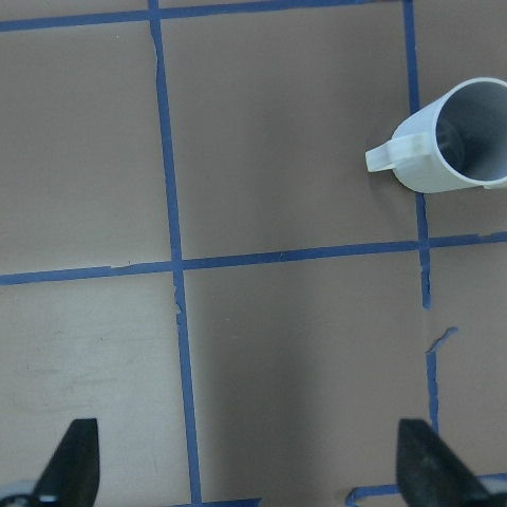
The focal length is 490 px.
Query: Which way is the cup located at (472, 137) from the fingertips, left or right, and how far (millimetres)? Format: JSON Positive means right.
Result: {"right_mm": 232}
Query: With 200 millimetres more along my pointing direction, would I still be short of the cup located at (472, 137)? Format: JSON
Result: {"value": true}
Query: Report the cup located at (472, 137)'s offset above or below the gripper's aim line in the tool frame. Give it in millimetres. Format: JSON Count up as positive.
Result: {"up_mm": 134}
